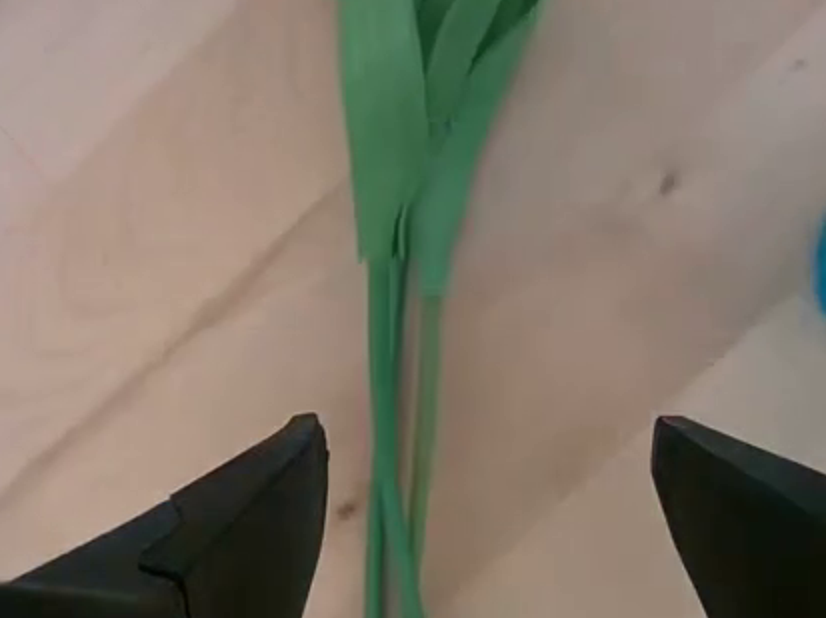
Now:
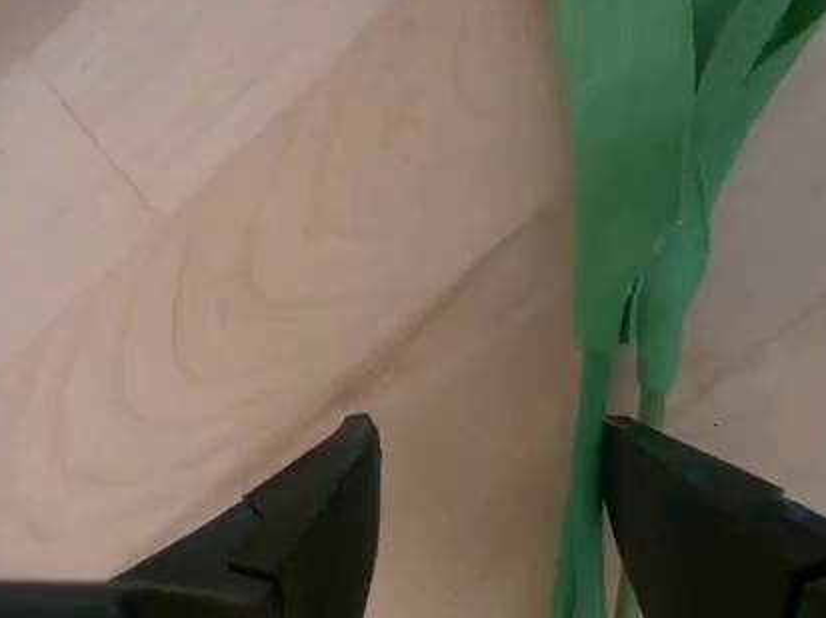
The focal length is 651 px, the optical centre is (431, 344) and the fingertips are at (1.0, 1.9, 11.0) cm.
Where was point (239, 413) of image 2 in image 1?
[118, 339]
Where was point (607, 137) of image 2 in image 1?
[366, 102]
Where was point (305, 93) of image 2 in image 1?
[164, 82]
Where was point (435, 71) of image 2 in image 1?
[266, 64]
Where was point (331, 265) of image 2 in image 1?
[187, 219]
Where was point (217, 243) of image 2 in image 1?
[96, 204]
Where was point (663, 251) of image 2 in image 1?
[422, 185]
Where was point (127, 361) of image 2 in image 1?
[25, 302]
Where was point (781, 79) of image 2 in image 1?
[518, 65]
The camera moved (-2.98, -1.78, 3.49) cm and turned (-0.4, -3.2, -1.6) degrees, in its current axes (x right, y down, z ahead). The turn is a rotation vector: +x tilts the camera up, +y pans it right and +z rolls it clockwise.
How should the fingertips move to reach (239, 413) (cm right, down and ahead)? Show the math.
In image 1: (118, 339)
Lens distortion: small
With the camera's turn undone = (118, 339) rotated by (0.4, 3.2, 1.6) degrees = (162, 327)
Shift in y = 327 - 413 = -86 px
Pixels from centre = 327 - 344 = -17 px
Depth = (focal length * move down - pixels from centre * move ahead) / shift = (651 * (-1.78) - (-17) * 3.49) / (-86) = (-1158.78 - (-59.33)) / (-86) = -1099.45 / (-86) = 12.8 cm
Right of the camera = (x - centre x) * depth / focal length = (239 - 431) * 12.8 / 651 = -3.8 cm
Down from the camera = (y - centre y) * depth / focal length = (413 - 344) * 12.8 / 651 = 1.4 cm
Offset = (right, down, depth) - fingertips = (-3.8, 1.4, 12.8) - (1.0, 1.9, 11.0) = (-4.8, -0.5, 1.8) cm
If I closed now, would that point be between the fingertips? no
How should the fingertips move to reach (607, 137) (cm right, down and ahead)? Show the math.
In image 1: (366, 102)
Lens distortion: small
With the camera's turn undone = (366, 102) rotated by (0.4, 3.2, 1.6) degrees = (409, 97)
Shift in x = 409 - 607 = -198 px
Pixels from centre = 409 - 431 = -22 px
Depth = (focal length * move right - pixels from centre * move ahead) / shift = (651 * (-2.98) - (-22) * 3.49) / (-198) = (-1939.98 - (-76.78)) / (-198) = -1863.2 / (-198) = 9.4 cm
Right of the camera = (x - centre x) * depth / focal length = (607 - 431) * 9.4 / 651 = 2.5 cm
Down from the camera = (y - centre y) * depth / focal length = (137 - 344) * 9.4 / 651 = -3.0 cm
Offset = (right, down, depth) - fingertips = (2.5, -3.0, 9.4) - (1.0, 1.9, 11.0) = (1.5, -4.9, -1.6) cm
If I closed now, would that point be between the fingertips? no
